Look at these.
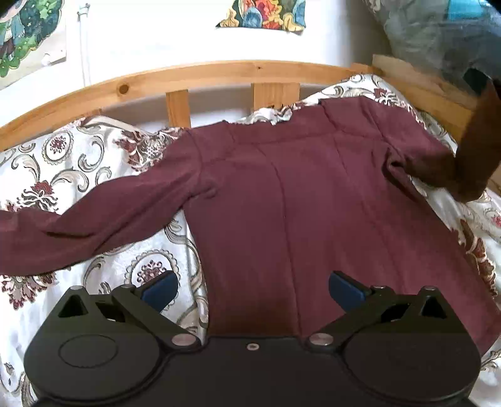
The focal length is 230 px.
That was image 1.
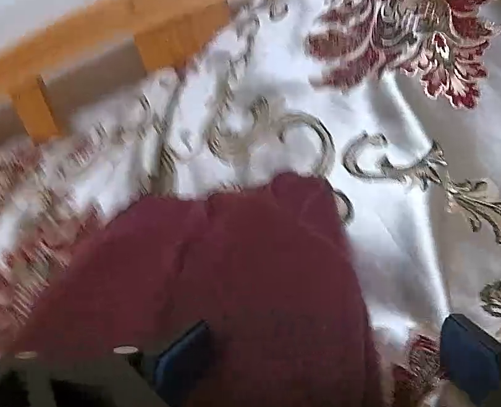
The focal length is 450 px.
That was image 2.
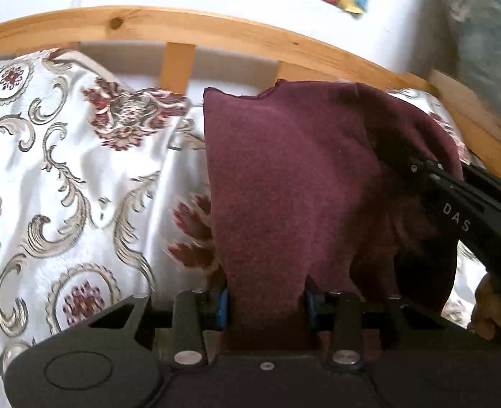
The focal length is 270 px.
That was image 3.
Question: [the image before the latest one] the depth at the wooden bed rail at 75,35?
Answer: about 51.1 cm

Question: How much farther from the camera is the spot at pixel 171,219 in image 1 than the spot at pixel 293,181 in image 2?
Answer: 5.7 cm

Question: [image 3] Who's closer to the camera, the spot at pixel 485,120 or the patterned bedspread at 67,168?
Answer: the patterned bedspread at 67,168

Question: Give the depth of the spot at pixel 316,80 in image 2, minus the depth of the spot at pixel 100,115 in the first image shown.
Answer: -6.0 cm

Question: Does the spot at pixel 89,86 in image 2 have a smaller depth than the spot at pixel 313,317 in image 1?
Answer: no

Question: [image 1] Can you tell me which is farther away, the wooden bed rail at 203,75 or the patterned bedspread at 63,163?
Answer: the wooden bed rail

